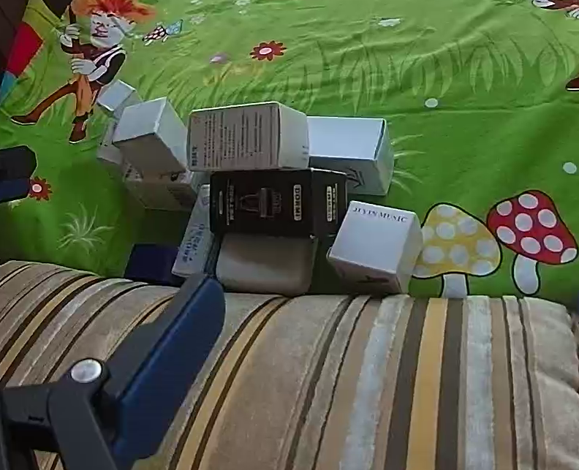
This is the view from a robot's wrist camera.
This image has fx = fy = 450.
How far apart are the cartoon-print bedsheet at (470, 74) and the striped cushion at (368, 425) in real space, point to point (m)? ~0.293m
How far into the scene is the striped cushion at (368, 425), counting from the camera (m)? Somewhere near 0.164m.
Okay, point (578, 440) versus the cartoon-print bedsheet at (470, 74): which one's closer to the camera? It's point (578, 440).
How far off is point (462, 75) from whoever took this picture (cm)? Somewhere near 33.4cm.
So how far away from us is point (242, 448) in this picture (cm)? 16.4cm from the camera.
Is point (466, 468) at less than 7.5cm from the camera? No
